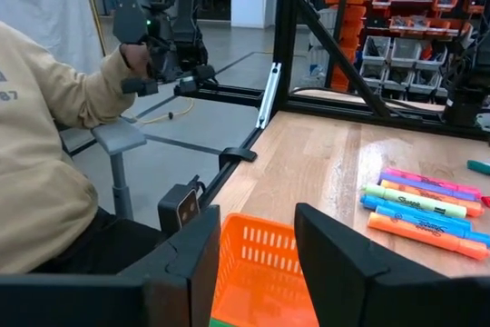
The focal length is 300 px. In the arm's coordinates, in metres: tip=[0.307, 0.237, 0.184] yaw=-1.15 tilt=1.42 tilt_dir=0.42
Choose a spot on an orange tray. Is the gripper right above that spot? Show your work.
Orange tray: at (252, 272)
Going straight down, the gripper lands: below the image
Gap right in the image ≈ 0.008 m
Gap up in the image ≈ 0.123 m
Image right, in the arm's axes = (cos(yaw), sin(yaw)) = (cos(-1.15), sin(-1.15)) = (0.408, -0.913)
Image up, in the arm's axes = (-sin(yaw), cos(yaw)) = (0.913, 0.408)
Move = gap right · image right + gap up · image up = 0.008 · (0.408, -0.913) + 0.123 · (0.913, 0.408) = (0.116, 0.043) m
Target = tip + move = (0.307, 0.237) + (0.116, 0.043) = (0.423, 0.280) m
Distance to move = √(0.116² + 0.043²) = 0.124 m
Lined up (within 0.02 m)? 0.124 ≥ 0.02, so no
